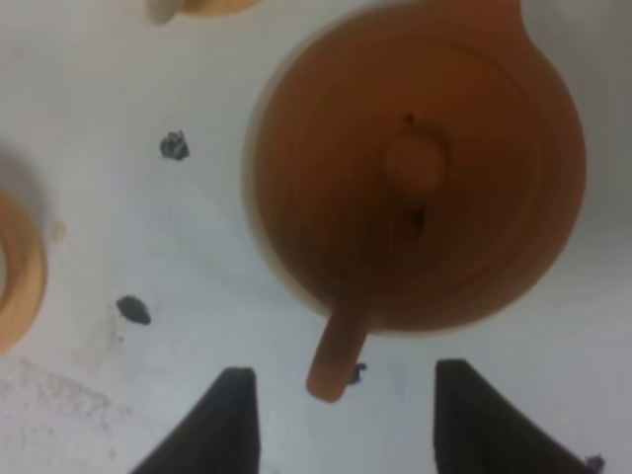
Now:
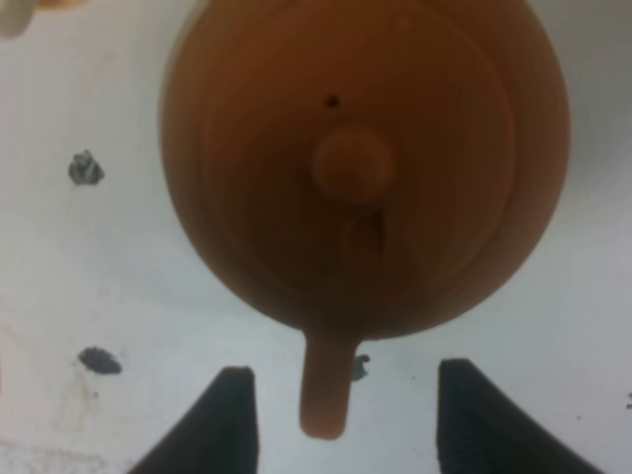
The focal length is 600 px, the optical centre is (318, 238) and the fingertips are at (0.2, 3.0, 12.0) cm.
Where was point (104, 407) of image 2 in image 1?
[124, 352]
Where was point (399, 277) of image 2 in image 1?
[424, 262]
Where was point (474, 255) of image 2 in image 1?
[488, 262]
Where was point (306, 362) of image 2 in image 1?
[326, 327]
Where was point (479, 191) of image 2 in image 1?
[504, 211]
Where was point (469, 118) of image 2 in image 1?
[508, 154]
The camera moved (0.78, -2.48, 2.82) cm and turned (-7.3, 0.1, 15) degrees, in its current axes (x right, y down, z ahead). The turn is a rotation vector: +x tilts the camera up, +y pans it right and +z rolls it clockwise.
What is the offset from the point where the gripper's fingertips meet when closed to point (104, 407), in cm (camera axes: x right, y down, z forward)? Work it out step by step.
Match in image 1: (124, 352)
Lens distortion: small
With the camera's turn undone = (124, 352) rotated by (7.3, -0.1, -15) degrees = (152, 320)
Parallax in y = 320 - 407 = -87 px
Pixels from centre = 320 - 238 = 82 px
Depth = (focal length * move down - pixels from centre * move ahead) / parallax = (600 * (-2.48) - 82 * 2.82) / (-87) = (-1488 - 231.24) / (-87) = -1719.24 / (-87) = 19.8 cm
Right of the camera = (x - centre x) * depth / focal length = (104 - 318) * 19.8 / 600 = -7.1 cm
Down from the camera = (y - centre y) * depth / focal length = (407 - 238) * 19.8 / 600 = 5.6 cm
From the fingertips = (right, down, depth) - fingertips = (-7.1, 5.6, 19.8) - (0.2, 3.0, 12.0) = (-7.3, 2.6, 7.8) cm
Would the fingertips close on that exact spot? no
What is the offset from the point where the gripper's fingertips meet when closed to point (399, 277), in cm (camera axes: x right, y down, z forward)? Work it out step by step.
Match in image 1: (424, 262)
Lens distortion: small
With the camera's turn undone = (424, 262) rotated by (7.3, -0.1, -15) degrees = (416, 158)
Parallax in y = 158 - 277 = -119 px
Pixels from centre = 158 - 238 = -80 px
Depth = (focal length * move down - pixels from centre * move ahead) / parallax = (600 * (-2.48) - (-80) * 2.82) / (-119) = (-1488 - (-225.6)) / (-119) = -1262.4 / (-119) = 10.6 cm
Right of the camera = (x - centre x) * depth / focal length = (399 - 318) * 10.6 / 600 = 1.4 cm
Down from the camera = (y - centre y) * depth / focal length = (277 - 238) * 10.6 / 600 = 0.7 cm
From the fingertips = (right, down, depth) - fingertips = (1.4, 0.7, 10.6) - (0.2, 3.0, 12.0) = (1.2, -2.3, -1.4) cm
Would the fingertips close on that exact spot? no
